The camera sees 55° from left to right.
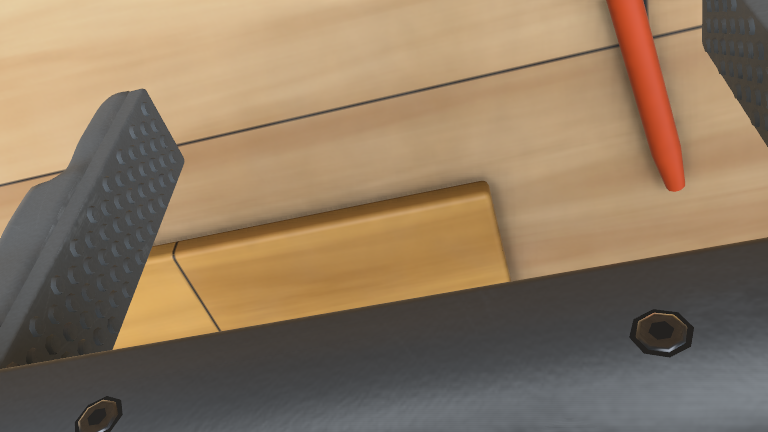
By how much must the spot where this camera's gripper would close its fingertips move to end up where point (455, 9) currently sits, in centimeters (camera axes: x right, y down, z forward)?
(2.0, -4.7, 12.4)

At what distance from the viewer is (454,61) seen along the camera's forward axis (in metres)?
0.288

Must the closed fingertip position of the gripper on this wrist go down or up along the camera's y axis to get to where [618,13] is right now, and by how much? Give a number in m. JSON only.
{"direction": "up", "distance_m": 0.042}

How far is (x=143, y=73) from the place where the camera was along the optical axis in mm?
295

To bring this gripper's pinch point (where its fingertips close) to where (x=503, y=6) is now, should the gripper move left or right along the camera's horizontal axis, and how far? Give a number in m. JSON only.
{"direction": "right", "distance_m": 0.038}

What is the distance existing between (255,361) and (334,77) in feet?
0.774

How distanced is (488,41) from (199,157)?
133 mm

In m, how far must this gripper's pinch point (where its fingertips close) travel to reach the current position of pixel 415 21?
0.135

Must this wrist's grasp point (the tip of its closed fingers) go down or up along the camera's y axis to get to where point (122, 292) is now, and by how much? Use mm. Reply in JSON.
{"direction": "down", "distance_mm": 44}

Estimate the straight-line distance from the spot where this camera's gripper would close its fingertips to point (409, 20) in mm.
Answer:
135

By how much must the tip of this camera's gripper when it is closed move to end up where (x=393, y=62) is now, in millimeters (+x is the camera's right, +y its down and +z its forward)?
(-3, -30, 139)

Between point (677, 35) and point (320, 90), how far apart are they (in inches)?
5.49

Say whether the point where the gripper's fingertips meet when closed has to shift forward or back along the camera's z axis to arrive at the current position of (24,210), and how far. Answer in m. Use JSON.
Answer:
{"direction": "back", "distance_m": 0.023}

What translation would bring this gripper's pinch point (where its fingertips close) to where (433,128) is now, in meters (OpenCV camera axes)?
(0.015, -0.006, 0.159)

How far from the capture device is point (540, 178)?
0.325 meters

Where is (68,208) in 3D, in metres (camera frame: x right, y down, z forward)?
(-0.054, -0.001, 0.125)

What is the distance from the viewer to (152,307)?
0.368m

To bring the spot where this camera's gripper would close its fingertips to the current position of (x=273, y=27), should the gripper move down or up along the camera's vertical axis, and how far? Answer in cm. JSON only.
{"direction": "up", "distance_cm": 4.1}

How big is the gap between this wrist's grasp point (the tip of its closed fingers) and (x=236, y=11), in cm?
14.9

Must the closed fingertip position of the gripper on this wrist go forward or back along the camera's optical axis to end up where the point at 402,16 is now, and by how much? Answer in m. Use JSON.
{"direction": "forward", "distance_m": 0.127}
